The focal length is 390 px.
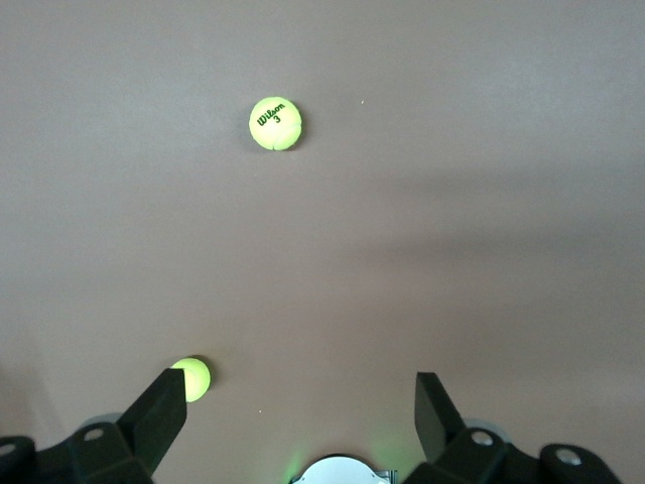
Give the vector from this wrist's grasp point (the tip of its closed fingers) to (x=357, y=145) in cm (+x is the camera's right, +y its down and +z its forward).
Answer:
(5.6, -20.6, 39.5)

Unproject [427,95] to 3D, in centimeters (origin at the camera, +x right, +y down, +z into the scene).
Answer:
(14.2, -21.0, 54.1)

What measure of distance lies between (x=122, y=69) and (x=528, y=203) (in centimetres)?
61.2

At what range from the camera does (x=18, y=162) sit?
0.565m

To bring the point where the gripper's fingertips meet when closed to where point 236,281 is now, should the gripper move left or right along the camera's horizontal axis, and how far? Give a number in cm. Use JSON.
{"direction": "left", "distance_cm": 13.0}

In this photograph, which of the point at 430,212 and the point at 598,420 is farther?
the point at 598,420

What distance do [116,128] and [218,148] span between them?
14.7 centimetres

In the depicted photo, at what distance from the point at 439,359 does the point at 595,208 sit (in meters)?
0.333

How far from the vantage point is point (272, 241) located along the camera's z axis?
596 mm

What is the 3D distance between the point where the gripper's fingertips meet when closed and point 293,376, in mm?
518

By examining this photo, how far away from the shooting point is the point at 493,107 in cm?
54.5

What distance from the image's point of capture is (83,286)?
615 millimetres

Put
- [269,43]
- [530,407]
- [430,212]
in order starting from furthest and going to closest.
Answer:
[530,407] > [430,212] > [269,43]

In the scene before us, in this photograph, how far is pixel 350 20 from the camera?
0.517 metres

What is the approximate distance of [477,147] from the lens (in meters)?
0.560

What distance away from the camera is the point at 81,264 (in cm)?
60.5

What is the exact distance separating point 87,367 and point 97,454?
2.191ft

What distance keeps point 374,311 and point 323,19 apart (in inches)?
16.83

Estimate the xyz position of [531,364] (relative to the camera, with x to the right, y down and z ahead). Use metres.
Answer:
(0.345, 0.198, 0.649)

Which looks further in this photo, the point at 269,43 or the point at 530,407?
the point at 530,407

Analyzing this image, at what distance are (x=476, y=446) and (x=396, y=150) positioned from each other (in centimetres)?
49.9

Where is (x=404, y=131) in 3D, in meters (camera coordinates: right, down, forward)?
(0.112, -0.163, 0.554)

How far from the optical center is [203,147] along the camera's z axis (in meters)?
0.560

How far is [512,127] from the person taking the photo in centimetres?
55.3

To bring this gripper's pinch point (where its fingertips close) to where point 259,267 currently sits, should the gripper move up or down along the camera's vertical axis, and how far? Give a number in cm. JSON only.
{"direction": "up", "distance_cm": 2.9}

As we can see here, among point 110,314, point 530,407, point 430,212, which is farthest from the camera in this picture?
point 530,407

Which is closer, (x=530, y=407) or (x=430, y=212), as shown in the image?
(x=430, y=212)
